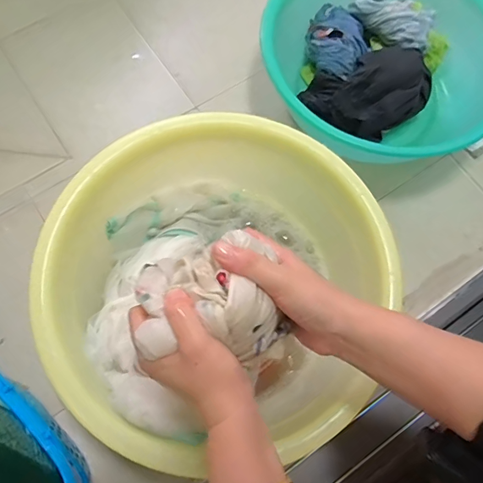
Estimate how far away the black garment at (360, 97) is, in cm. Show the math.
Opposite edges: (301, 102), (422, 54)
Actual size ≈ 19.9 cm
Size in pixels = √((422 − 301)² + (102 − 54)²) = 130 px
Focal length ≈ 410 px
Depth = focal length × actual size ÷ size in pixels = 410 × 19.9 ÷ 130 = 62.8 cm
